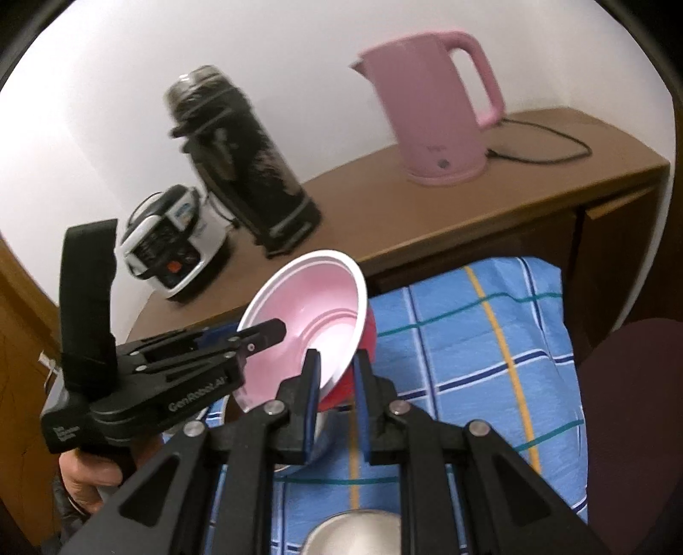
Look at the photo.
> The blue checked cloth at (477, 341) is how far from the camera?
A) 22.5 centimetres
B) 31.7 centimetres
A
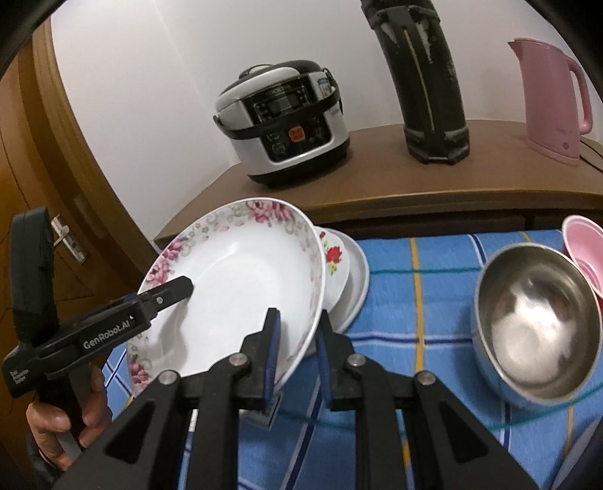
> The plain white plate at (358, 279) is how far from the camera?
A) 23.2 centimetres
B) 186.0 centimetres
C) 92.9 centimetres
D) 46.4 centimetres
A
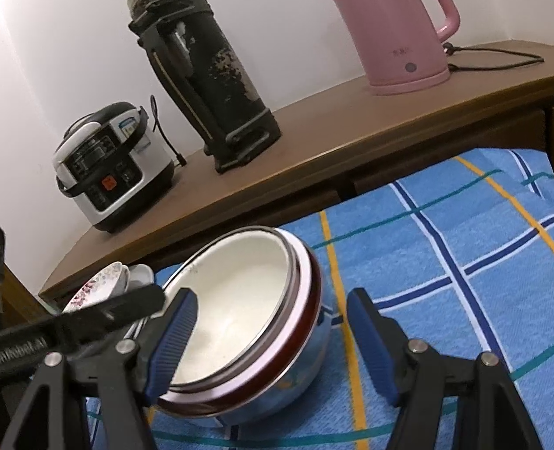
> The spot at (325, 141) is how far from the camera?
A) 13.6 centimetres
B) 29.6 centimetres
B
